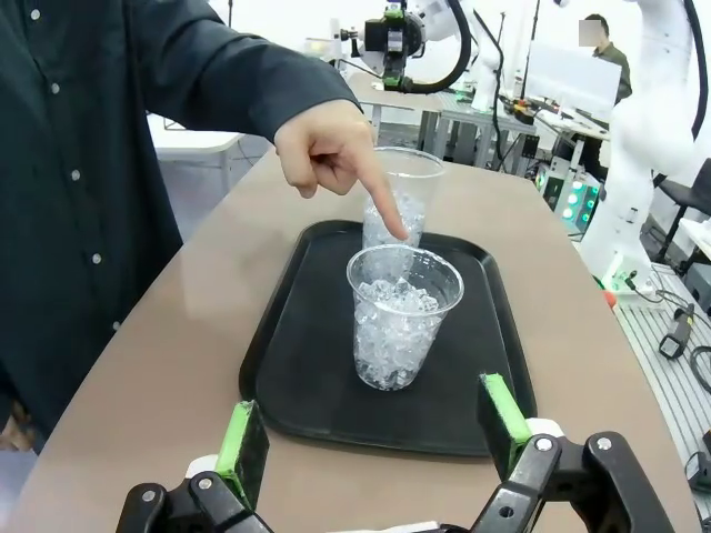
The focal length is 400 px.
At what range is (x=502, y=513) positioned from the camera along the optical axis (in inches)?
2.77

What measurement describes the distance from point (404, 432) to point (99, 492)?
0.254 m

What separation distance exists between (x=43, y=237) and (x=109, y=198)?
0.312 feet

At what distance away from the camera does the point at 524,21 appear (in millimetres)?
2825

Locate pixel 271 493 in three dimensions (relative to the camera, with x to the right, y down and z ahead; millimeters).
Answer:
(-63, 162, 260)

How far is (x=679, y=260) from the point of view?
2.428 m

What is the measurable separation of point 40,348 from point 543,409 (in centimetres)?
51.3

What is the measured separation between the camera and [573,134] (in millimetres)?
2202

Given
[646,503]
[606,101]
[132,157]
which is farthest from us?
[606,101]

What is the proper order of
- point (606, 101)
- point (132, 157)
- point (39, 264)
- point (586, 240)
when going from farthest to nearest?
point (606, 101) → point (586, 240) → point (132, 157) → point (39, 264)

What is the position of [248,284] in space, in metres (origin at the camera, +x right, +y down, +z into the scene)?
(-0.126, 0.013, 0.453)

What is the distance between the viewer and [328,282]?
46.7 cm

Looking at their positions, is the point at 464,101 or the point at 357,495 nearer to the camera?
the point at 357,495

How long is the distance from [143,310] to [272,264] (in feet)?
0.547

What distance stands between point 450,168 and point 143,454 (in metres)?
0.769

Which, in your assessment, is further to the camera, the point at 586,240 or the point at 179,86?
the point at 586,240

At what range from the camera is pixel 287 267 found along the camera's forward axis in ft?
1.506

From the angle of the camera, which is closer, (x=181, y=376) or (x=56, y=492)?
(x=56, y=492)

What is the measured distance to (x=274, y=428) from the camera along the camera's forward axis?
301 mm

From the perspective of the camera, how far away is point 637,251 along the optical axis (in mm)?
711

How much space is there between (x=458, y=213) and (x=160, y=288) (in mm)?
472

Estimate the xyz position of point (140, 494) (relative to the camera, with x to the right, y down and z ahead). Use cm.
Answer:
(-5.8, 5.9, 8.5)

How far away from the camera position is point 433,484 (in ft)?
0.909
